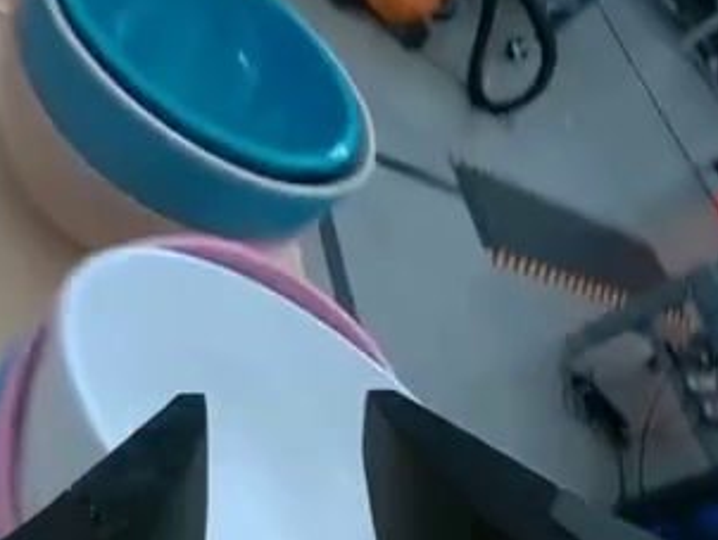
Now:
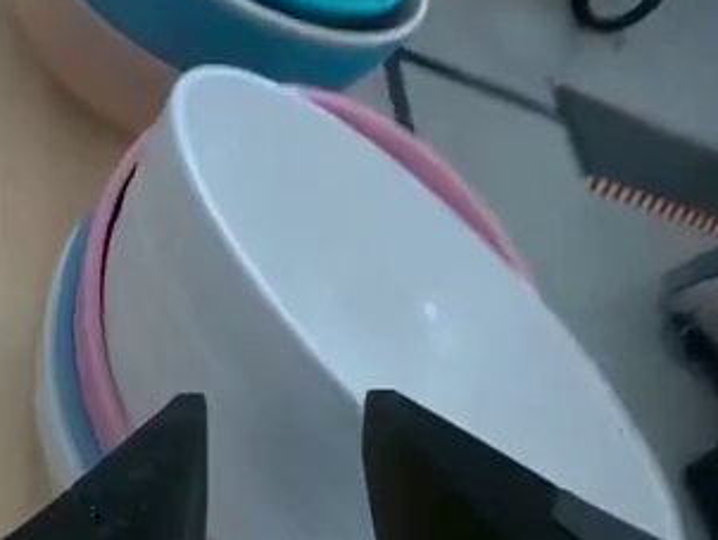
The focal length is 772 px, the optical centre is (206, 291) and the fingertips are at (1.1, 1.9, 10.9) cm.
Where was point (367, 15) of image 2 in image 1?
[321, 169]
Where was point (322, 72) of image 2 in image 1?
[284, 218]
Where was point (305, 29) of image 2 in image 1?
[266, 182]
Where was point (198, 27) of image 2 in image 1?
[169, 174]
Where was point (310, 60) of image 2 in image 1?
[268, 205]
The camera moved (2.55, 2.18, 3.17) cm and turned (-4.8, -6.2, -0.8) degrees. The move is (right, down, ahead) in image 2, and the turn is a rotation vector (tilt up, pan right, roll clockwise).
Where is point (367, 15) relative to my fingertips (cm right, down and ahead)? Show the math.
In image 1: (321, 169)
Lens distortion: small
Without the rotation = (321, 169) rotated by (4.8, 6.2, 0.8) degrees = (413, 100)
Disparity in y = 100 - 15 = 85 px
Pixels from centre = 100 - 291 = -191 px
Depth = (focal length * move down - pixels from centre * move ahead) / disparity = (772 * 2.18 - (-191) * 3.17) / 85 = (1682.96 - (-605.47)) / 85 = 2288.43 / 85 = 26.9 cm
Right of the camera = (x - centre x) * depth / focal length = (367 - 206) * 26.9 / 772 = 5.6 cm
Down from the camera = (y - centre y) * depth / focal length = (15 - 291) * 26.9 / 772 = -9.6 cm
From the fingertips = (right, down, depth) - fingertips = (5.6, -9.6, 26.9) - (1.1, 1.9, 10.9) = (4.5, -11.5, 16.0) cm
Is that point where the fingertips would close? no
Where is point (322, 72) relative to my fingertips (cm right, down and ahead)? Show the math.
In image 1: (284, 218)
Lens distortion: small
Without the rotation = (284, 218) rotated by (4.8, 6.2, 0.8) degrees = (373, 152)
Disparity in y = 152 - 72 = 80 px
Pixels from centre = 152 - 291 = -139 px
Depth = (focal length * move down - pixels from centre * move ahead) / disparity = (772 * 2.18 - (-139) * 3.17) / 80 = (1682.96 - (-440.63)) / 80 = 2123.59 / 80 = 26.5 cm
Right of the camera = (x - centre x) * depth / focal length = (322 - 206) * 26.5 / 772 = 4.0 cm
Down from the camera = (y - centre y) * depth / focal length = (72 - 291) * 26.5 / 772 = -7.5 cm
From the fingertips = (right, down, depth) - fingertips = (4.0, -7.5, 26.5) - (1.1, 1.9, 10.9) = (2.9, -9.4, 15.6) cm
Is that point where the fingertips would close? no
